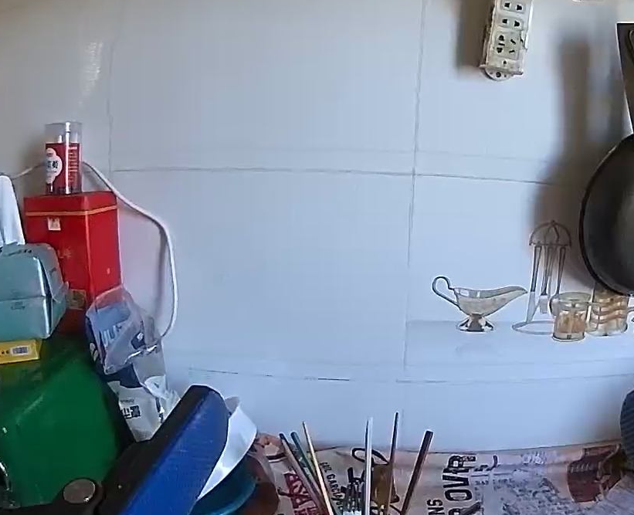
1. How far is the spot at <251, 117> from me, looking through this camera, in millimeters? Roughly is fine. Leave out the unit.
602
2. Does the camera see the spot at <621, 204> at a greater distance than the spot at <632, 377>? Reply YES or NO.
NO
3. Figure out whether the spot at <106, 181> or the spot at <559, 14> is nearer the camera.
spot at <559, 14>
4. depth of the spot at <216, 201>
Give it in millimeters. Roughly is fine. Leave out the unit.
631
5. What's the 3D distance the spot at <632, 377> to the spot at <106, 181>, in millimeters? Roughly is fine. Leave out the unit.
843
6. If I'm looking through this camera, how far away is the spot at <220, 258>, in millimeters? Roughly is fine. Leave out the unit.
646
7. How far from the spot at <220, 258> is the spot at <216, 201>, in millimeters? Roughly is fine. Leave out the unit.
77
